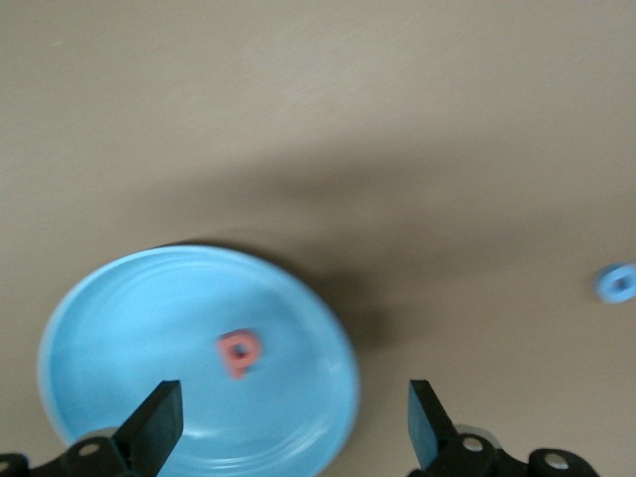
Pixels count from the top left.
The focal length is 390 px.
- depth at the point at (x=478, y=336): 265 millimeters
- the round blue plate at (x=120, y=329) depth: 253 millimeters
- the point at (x=569, y=237) distance to camera: 245 millimeters
- distance the round blue plate at (x=120, y=329) to the point at (x=346, y=140): 190 millimeters
- d(the point at (x=163, y=126), the point at (x=330, y=177)): 103 millimeters
